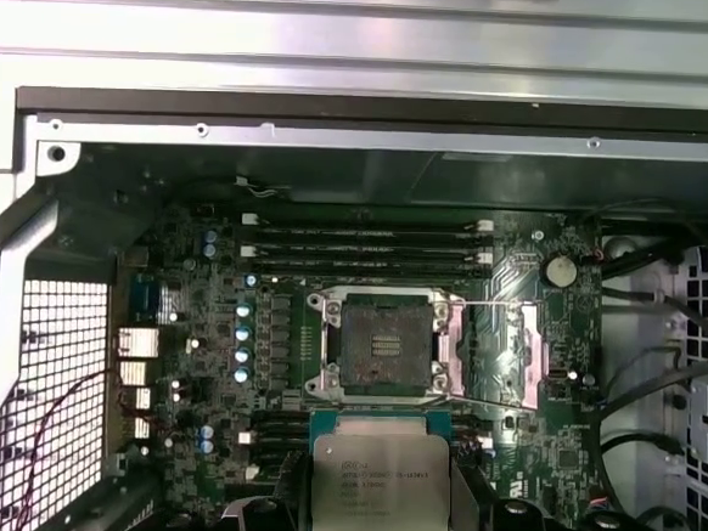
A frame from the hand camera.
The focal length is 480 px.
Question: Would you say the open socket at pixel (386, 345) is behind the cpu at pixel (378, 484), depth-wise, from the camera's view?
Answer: yes

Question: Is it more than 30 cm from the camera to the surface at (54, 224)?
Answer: no

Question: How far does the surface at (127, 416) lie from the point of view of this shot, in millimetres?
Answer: around 289 mm

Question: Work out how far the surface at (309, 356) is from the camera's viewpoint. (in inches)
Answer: around 12.2 in

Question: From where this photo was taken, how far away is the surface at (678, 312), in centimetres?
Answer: around 33.2 cm

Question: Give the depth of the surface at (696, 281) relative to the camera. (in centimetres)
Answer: around 31.9 cm

